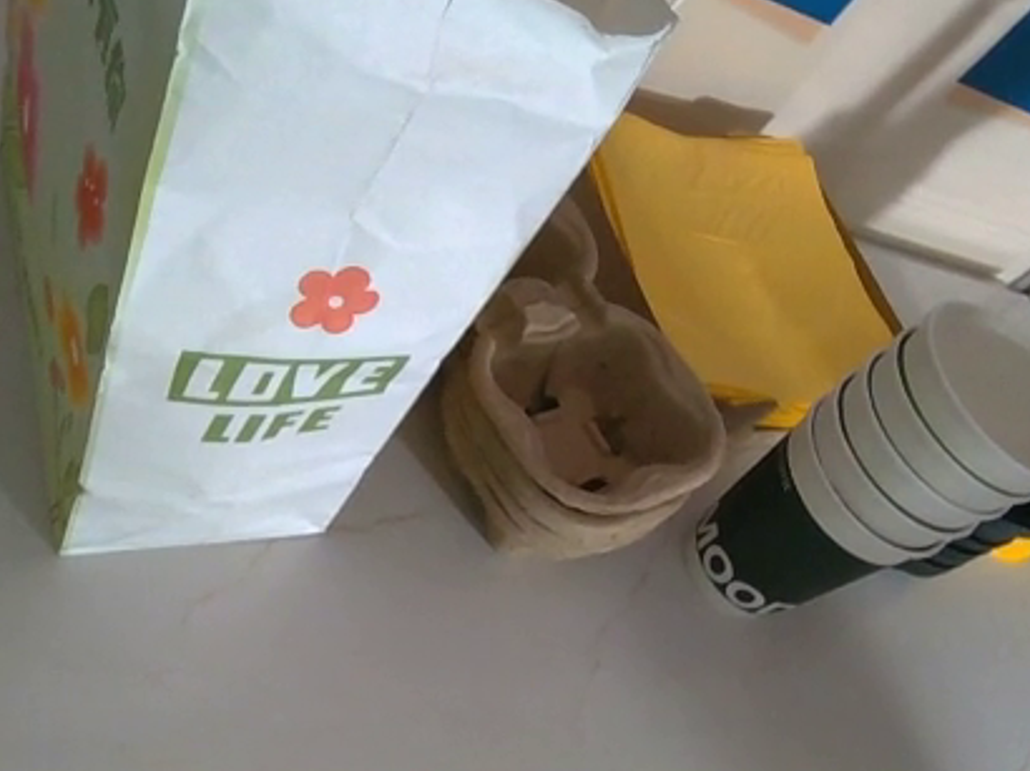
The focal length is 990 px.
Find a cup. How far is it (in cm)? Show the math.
Position in the image: (780, 543)
Endpoints: (736, 484), (826, 593)
Apparent size = sqrt((826 - 736)^2 + (593 - 484)^2) = 141 px
Physical size: about 6.9 cm
Distance from the camera = focal length * physical size / apparent size = 990 * 6.9 / 141 = 48.4 cm
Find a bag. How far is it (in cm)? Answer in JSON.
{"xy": [295, 129], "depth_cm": 22.4}
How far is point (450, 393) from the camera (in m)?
0.43
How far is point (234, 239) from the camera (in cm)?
25.0
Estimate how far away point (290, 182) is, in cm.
23.8
